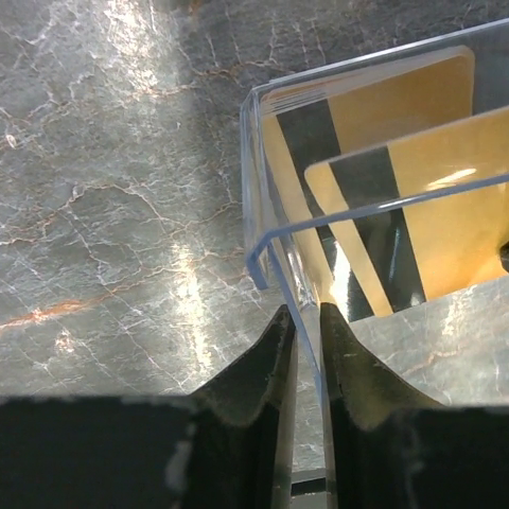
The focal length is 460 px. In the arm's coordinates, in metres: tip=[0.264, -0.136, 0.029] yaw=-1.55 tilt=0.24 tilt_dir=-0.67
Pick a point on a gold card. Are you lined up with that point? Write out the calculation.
Gold card: pixel (421, 255)
Going straight down, the gripper lands at: (303, 284)
Offset right in the picture ≈ 0.035 m
Offset up in the picture ≈ 0.020 m
Picture right, in the arm's axes = (cos(yaw), sin(yaw)) = (cos(-1.55), sin(-1.55)) = (0.021, -1.000)
Picture up, in the arm's axes = (-sin(yaw), cos(yaw)) = (1.000, 0.021)
Move = offset right × picture right + offset up × picture up = 0.035 × (0.021, -1.000) + 0.020 × (1.000, 0.021) = (0.021, -0.035) m
New position = tip + move = (0.264, -0.136) + (0.021, -0.035) = (0.285, -0.171) m
Distance to move = √(0.021² + (-0.035)²) = 0.041 m
Lined up (within 0.02 m)? 0.041 ≥ 0.02, so no
